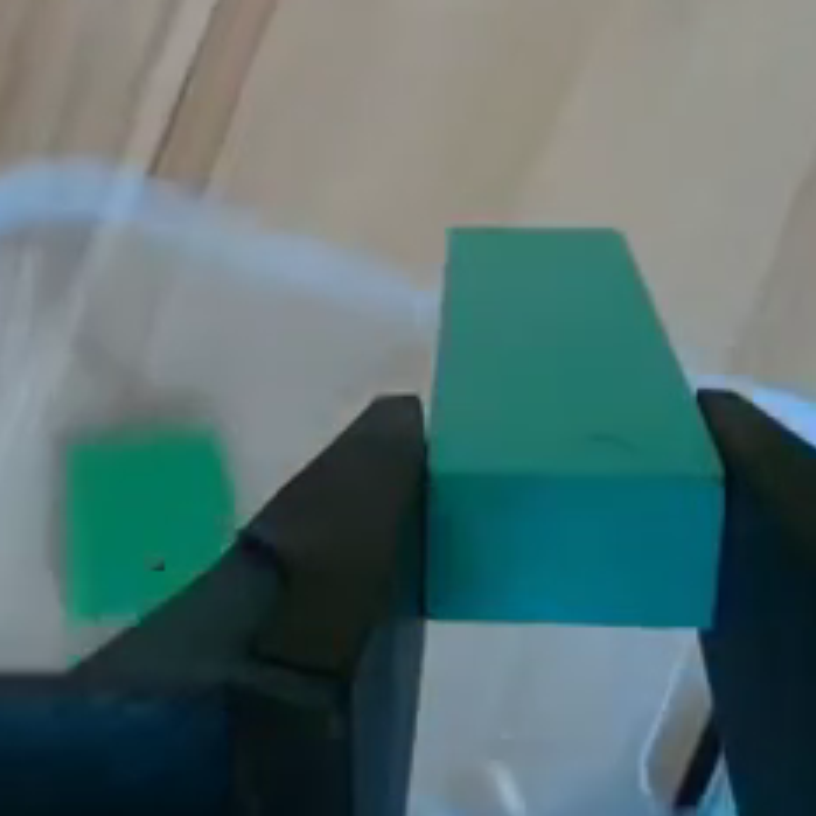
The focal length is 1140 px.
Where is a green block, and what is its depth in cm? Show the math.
Position in the image: (572, 457)
Edge pixels: (431, 423), (704, 432)
Size in pixels = sqrt((704 - 431)**2 + (432 - 423)**2) = 273 px
Actual size ~ 2.3 cm
Distance from the camera = focal length * actual size / size in pixels = 1140 * 2.3 / 273 = 9.6 cm
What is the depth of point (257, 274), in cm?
24.9
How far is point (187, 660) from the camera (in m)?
0.060
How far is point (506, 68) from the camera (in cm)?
27.1
